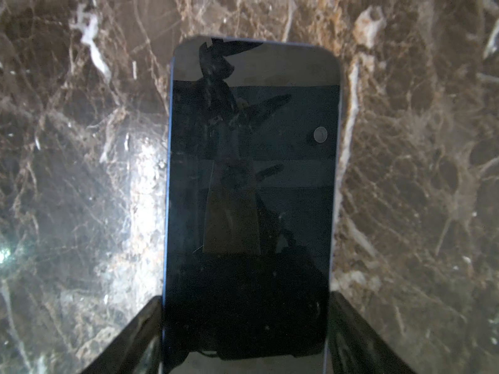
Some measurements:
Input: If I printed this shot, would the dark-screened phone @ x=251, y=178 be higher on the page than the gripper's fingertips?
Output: Yes.
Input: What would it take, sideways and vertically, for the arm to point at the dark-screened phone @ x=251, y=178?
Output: Right by 0.4 centimeters, up by 4.8 centimeters.
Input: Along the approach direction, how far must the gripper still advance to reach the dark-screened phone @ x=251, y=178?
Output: 2.3 centimeters.
